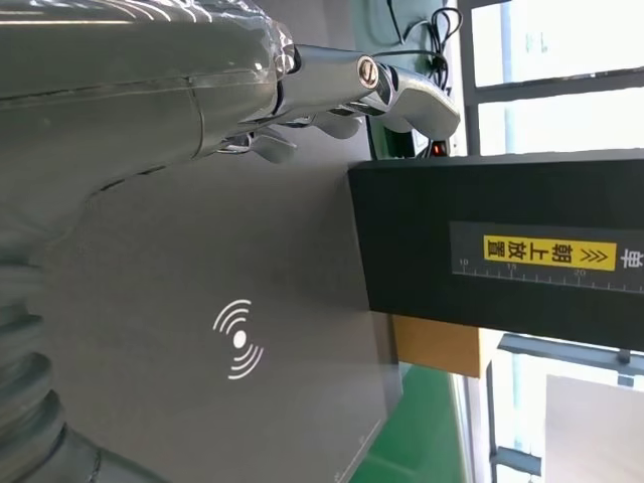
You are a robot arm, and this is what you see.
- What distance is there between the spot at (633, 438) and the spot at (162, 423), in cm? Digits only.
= 241.3
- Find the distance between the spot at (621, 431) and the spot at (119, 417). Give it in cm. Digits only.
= 241.5
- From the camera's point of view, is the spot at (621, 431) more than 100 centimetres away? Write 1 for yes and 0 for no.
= 1
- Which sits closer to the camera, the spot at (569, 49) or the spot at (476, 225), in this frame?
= spot at (476, 225)
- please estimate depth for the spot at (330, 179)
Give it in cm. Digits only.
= 36.1
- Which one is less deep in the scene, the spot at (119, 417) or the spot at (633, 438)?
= spot at (119, 417)
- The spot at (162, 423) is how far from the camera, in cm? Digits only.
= 22.3
